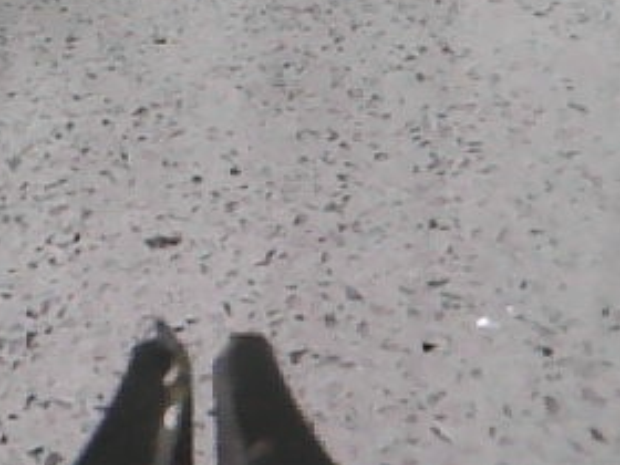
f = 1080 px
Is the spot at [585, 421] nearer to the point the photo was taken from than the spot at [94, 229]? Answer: Yes.
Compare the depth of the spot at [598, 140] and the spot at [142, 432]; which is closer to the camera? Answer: The spot at [142, 432].
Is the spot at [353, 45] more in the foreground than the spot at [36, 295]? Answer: No.
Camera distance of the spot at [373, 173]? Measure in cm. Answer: 20.4 cm.
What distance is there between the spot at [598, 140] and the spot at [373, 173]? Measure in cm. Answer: 4.3 cm.
